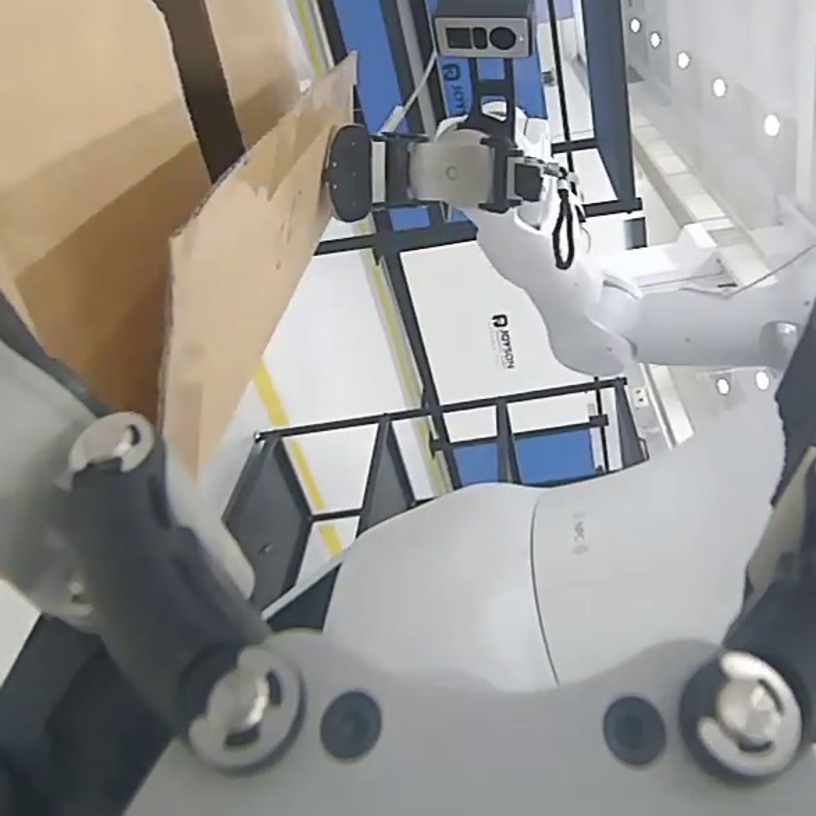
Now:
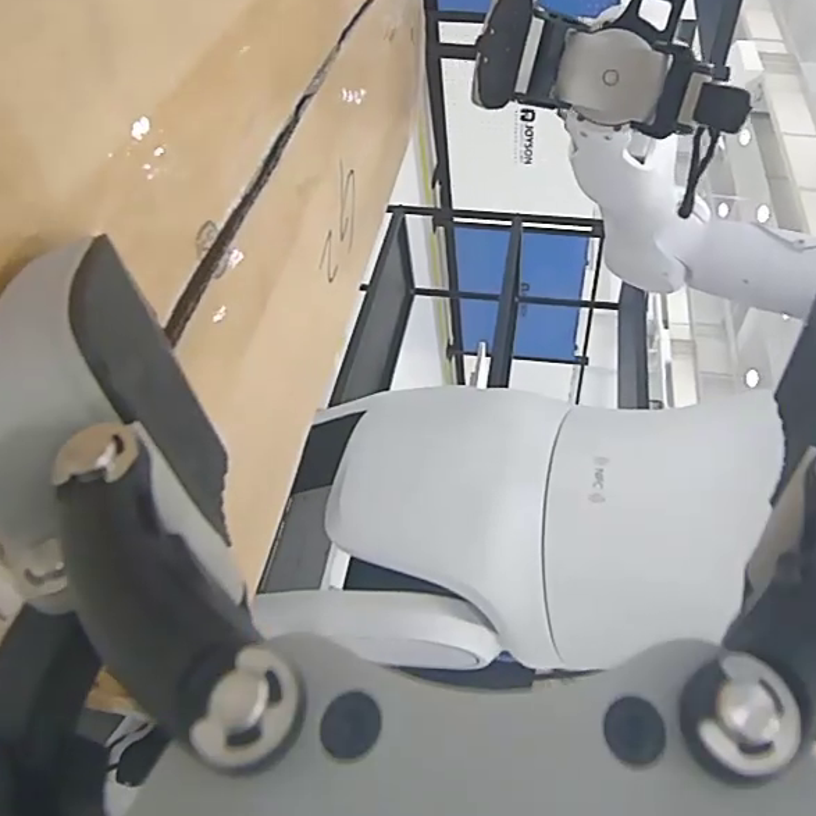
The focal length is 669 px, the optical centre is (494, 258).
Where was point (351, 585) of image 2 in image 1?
hidden
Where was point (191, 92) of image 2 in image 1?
[125, 34]
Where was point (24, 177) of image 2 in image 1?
[26, 1]
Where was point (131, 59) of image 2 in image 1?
out of view
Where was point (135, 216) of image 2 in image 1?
[88, 73]
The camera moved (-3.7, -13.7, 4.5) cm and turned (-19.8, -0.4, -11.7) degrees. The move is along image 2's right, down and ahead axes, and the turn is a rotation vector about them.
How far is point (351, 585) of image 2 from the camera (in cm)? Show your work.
In image 1: hidden, so can't triangulate
Depth: about 57.4 cm
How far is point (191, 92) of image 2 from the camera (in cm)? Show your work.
In image 1: (125, 34)
Lens distortion: small
With the camera's turn undone = (125, 34) rotated by (19.8, 0.4, 11.7) degrees = (138, -363)
Disparity in y = -363 - 92 = -455 px
Pixels from centre = -363 - 258 = -621 px
Depth = (focal length * move down - pixels from centre * move ahead) / disparity = (669 * (-13.7) - (-621) * 4.5) / (-455) = (-9165.3 - (-2794.5)) / (-455) = -6370.8 / (-455) = 14.0 cm
